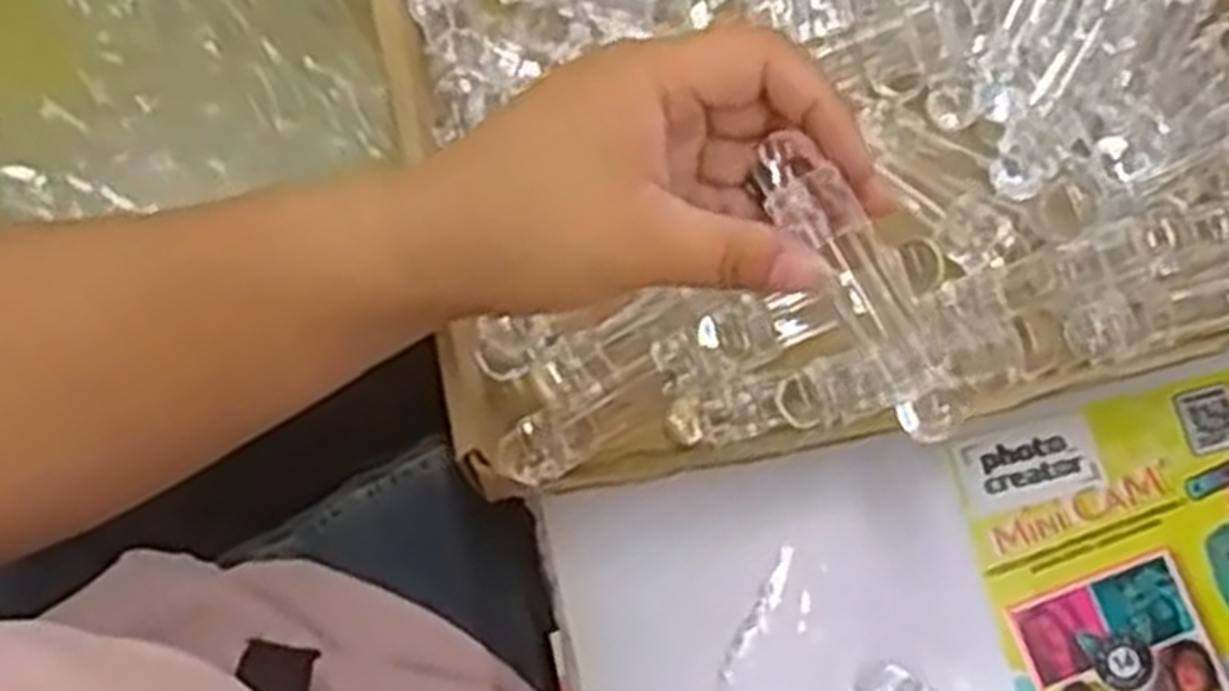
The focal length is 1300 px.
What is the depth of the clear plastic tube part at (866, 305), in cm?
36.8
